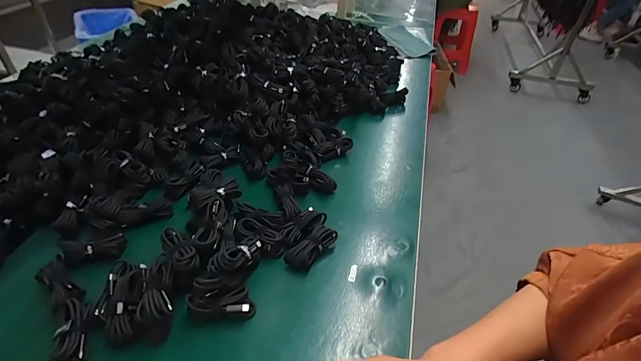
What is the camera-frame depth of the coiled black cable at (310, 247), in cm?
50.7
